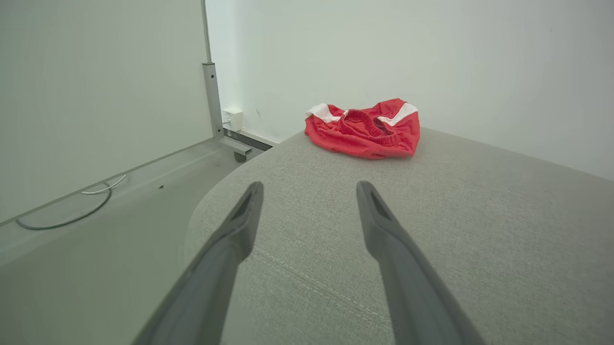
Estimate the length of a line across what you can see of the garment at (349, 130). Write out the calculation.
Physical span ~ 19.7 cm
Opposite edges: (305, 134), (419, 126)
Span in the image = sqrt((419 - 305)**2 + (134 - 126)**2) = 114 px
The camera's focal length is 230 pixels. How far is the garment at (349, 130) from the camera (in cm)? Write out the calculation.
Distance from the camera = focal length * physical span / span in the image = 230 * 19.7 / 114 = 39.7 cm
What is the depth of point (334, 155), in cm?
38.7
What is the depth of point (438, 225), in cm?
26.6
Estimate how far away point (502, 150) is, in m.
0.433
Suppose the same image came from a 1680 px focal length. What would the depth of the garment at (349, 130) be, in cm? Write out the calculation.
Distance from the camera = focal length * physical span / span in the image = 1680 * 19.7 / 114 = 290.3 cm
